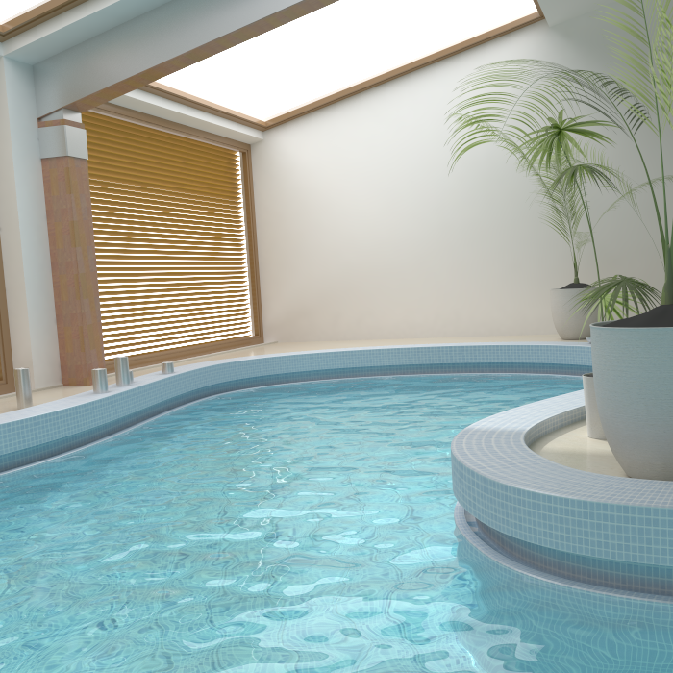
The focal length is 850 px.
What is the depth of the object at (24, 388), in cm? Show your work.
Endpoints: (21, 367), (25, 407)
Physical size ≈ 32.4 cm
Size in the image = √((25 - 21)² + (407 - 367)²) = 40 px
Depth = focal length · physical size / size in the image = 850 · 32.4 / 40 = 688.5 cm
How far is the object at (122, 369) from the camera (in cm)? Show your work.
Endpoints: (122, 355), (124, 385)
Physical size ≈ 26.0 cm
Size in the image = √((124 - 122)² + (385 - 355)²) = 30 px
Depth = focal length · physical size / size in the image = 850 · 26.0 / 30 = 736.7 cm
